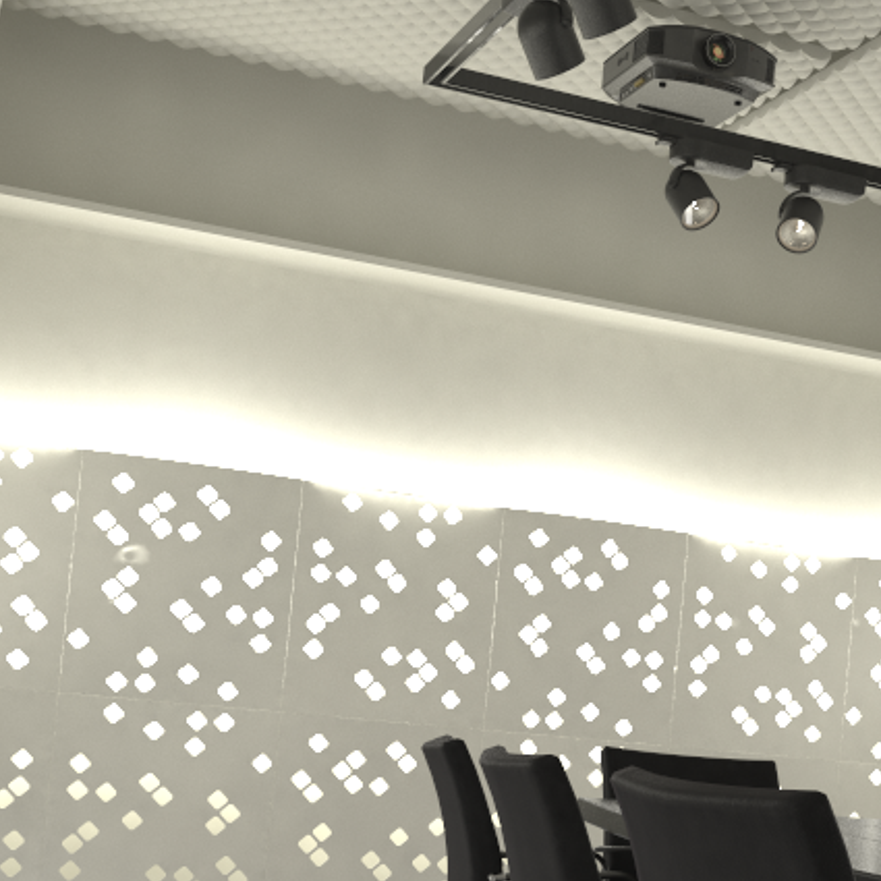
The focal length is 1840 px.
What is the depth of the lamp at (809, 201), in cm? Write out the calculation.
Endpoints: (785, 186), (865, 186)
Actual span: about 17.9 cm
Span in the image = 865 - 785 = 80 px
Distance = focal length * actual span / span in the image = 1840 * 17.9 / 80 = 411.7 cm
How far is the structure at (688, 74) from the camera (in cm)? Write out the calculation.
Endpoints: (614, 53), (771, 89)
Actual span: about 37.7 cm
Span in the image = sqrt((771 - 614)^2 + (89 - 53)^2) = 161 px
Distance = focal length * actual span / span in the image = 1840 * 37.7 / 161 = 430.9 cm
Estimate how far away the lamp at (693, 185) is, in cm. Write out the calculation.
Endpoints: (697, 139), (697, 230)
Actual span: about 19.5 cm
Span in the image = 230 - 139 = 91 px
Distance = focal length * actual span / span in the image = 1840 * 19.5 / 91 = 394.3 cm
